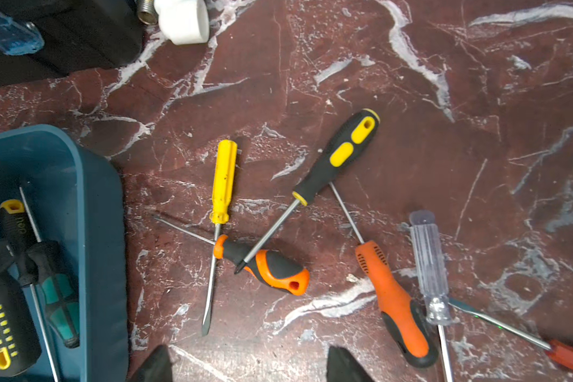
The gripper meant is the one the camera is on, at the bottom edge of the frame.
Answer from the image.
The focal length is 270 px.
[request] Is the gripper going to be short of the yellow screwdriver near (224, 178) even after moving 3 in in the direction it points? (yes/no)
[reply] Yes.
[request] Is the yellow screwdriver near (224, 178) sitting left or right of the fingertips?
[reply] Left.
